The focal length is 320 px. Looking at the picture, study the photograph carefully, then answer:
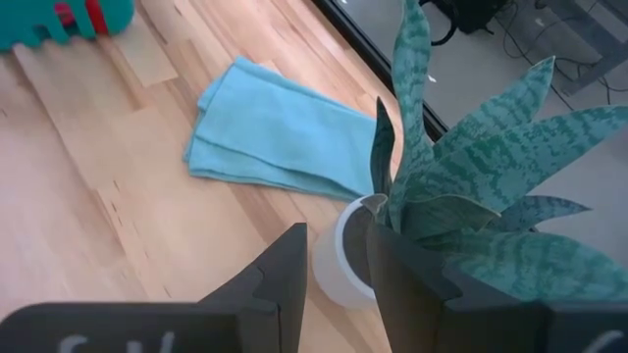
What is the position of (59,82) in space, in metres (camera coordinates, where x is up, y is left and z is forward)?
(0.101, 0.265, 0.330)

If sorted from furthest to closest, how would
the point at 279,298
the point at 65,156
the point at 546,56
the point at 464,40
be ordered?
the point at 546,56 > the point at 464,40 > the point at 65,156 > the point at 279,298

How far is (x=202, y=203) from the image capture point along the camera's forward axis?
0.319m

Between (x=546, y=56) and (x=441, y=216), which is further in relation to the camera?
(x=546, y=56)

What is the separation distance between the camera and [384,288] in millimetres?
88

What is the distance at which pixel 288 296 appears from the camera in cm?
6.3

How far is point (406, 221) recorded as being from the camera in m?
0.204

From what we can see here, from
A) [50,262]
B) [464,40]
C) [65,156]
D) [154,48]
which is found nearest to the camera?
[50,262]

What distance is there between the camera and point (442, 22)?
200.3 centimetres

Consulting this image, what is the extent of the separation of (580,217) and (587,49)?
52.38 inches

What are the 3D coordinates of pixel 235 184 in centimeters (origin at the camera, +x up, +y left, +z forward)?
(-0.7, 8.0, 33.7)

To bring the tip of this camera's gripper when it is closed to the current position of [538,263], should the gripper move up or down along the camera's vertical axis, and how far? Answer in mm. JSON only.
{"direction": "down", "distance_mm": 27}

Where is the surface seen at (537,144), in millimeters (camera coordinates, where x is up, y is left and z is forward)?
(19, -125, 174)

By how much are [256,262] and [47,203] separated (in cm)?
30.3

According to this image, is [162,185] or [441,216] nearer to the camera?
[441,216]

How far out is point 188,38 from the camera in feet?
1.323

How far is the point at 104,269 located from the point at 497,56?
2455 mm

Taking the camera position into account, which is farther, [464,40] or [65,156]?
[464,40]

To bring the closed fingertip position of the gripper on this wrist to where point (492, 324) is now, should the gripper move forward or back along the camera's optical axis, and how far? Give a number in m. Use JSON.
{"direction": "back", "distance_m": 0.063}

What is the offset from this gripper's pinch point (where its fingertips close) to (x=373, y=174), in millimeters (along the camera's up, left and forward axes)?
(21, -30, 98)

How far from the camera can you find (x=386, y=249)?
0.085 m

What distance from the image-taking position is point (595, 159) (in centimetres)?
192.5

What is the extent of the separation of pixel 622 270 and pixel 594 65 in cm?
278.4

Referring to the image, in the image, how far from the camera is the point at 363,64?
0.474m

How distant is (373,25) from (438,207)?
1957 millimetres

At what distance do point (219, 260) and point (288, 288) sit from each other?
0.843 feet

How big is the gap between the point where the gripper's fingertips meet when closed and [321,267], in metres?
0.201
